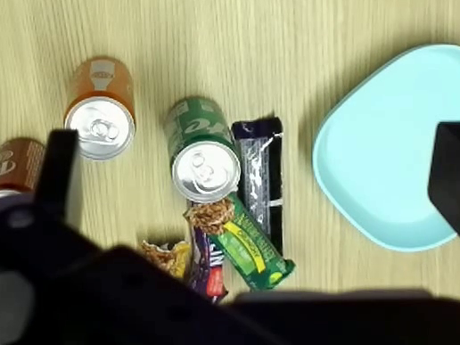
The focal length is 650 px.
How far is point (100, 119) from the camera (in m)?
0.501
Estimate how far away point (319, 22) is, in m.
0.588
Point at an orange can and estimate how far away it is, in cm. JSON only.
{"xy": [98, 115], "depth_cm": 50.1}
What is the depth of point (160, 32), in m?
0.586
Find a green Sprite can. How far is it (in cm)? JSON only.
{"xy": [201, 146], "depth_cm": 51.0}
